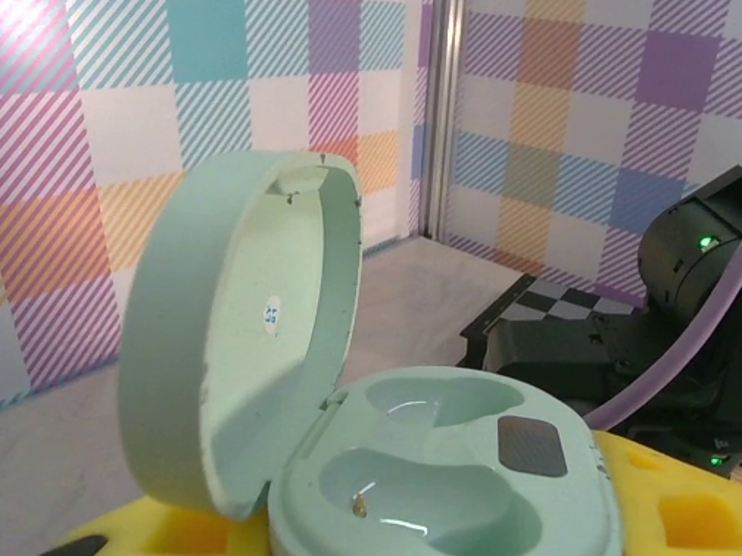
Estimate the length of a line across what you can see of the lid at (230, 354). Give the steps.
True span ≈ 3.8 cm
Opposite edges: (193, 508), (279, 154)
Apparent span = √((279 - 193)² + (508 - 154)²) = 364 px
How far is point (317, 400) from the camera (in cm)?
9.2
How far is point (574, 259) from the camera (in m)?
0.868
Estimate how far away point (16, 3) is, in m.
0.444
